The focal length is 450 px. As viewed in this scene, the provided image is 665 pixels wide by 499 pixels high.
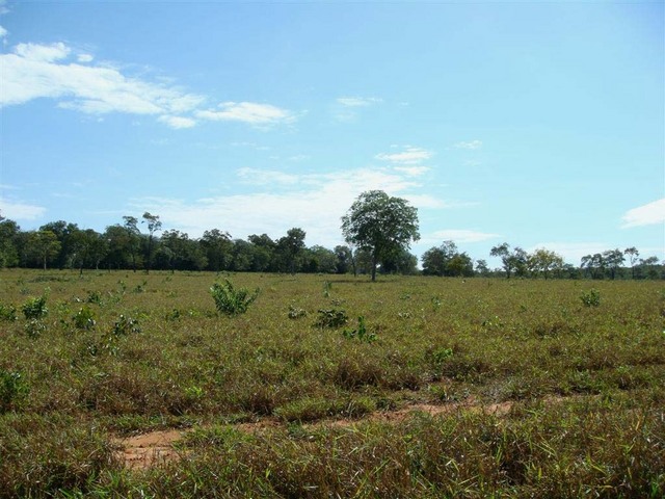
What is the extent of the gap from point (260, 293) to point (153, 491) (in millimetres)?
20108

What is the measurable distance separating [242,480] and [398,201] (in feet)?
160

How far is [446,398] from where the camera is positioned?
238 inches

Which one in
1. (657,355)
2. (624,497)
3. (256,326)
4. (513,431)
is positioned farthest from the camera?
(256,326)

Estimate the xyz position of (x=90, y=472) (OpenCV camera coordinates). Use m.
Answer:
(-2.07, 1.91, 3.87)

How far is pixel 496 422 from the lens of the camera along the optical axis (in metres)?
4.09

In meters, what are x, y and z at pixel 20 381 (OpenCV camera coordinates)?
(-4.02, 1.69, 5.81)

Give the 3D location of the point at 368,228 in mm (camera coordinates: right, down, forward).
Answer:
(3994, -2373, 50312)

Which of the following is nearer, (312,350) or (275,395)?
(275,395)

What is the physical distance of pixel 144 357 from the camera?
7824mm

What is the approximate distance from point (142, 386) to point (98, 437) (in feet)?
5.53

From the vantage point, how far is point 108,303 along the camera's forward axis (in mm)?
17188

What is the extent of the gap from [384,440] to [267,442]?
3.44 feet

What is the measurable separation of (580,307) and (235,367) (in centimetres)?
1291

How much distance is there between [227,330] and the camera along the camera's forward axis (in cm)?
1048

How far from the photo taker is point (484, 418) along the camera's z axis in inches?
165

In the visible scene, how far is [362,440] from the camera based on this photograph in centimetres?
400

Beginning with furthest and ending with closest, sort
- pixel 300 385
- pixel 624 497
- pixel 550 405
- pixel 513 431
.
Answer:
pixel 300 385
pixel 550 405
pixel 513 431
pixel 624 497

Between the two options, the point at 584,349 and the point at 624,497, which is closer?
the point at 624,497

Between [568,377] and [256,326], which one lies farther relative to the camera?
[256,326]

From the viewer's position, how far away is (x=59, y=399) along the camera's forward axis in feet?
18.6

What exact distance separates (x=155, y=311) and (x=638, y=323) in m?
13.7

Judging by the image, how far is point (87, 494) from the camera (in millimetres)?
3633
